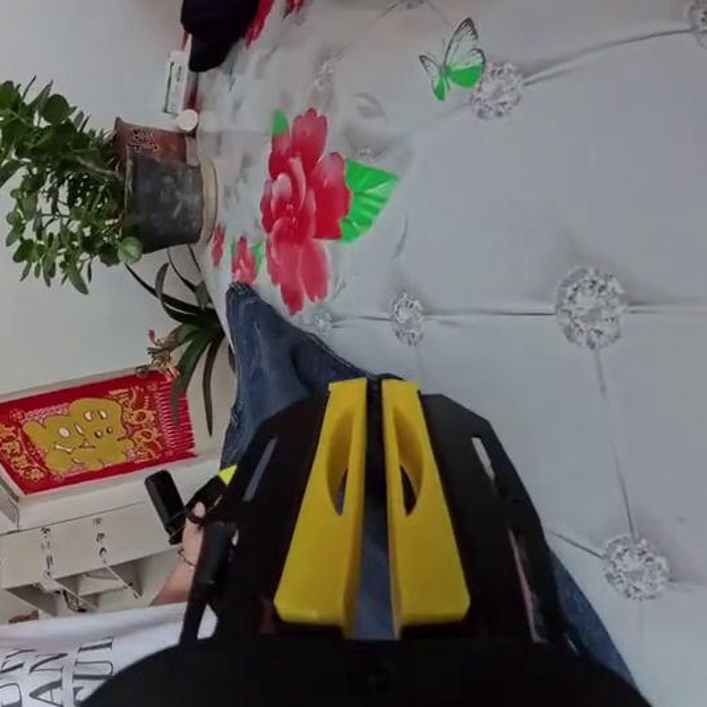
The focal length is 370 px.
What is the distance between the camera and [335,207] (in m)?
0.32

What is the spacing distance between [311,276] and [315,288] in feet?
0.05

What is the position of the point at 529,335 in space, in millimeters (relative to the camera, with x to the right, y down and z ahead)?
(95, -11, 187)

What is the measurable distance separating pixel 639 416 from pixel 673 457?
1.01 inches

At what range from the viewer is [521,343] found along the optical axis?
191mm

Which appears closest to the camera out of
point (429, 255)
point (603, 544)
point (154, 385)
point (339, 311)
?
point (603, 544)

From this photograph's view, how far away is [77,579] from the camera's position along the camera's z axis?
1.68m

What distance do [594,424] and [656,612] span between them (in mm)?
110

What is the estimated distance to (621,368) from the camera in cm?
14.6

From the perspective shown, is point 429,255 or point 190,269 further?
point 190,269

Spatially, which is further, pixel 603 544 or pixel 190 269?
pixel 190 269

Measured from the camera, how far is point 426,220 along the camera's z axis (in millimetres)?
240

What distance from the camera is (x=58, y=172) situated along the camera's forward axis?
539mm

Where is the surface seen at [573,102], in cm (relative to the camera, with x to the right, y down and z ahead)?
(10.9, -13.0, 14.5)

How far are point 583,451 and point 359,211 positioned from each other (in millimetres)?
240

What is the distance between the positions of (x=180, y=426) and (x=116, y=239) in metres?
1.64

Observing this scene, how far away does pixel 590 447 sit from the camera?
15.9cm

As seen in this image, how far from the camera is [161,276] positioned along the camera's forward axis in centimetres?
95.9

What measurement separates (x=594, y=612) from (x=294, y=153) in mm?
481

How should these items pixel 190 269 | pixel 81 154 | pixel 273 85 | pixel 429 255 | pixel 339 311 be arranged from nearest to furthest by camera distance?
pixel 429 255 < pixel 339 311 < pixel 273 85 < pixel 81 154 < pixel 190 269

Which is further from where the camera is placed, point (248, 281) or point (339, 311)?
point (248, 281)

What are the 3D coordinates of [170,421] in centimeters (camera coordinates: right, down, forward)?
(-101.3, 35.8, 187.8)

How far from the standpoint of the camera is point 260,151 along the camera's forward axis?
1.541ft
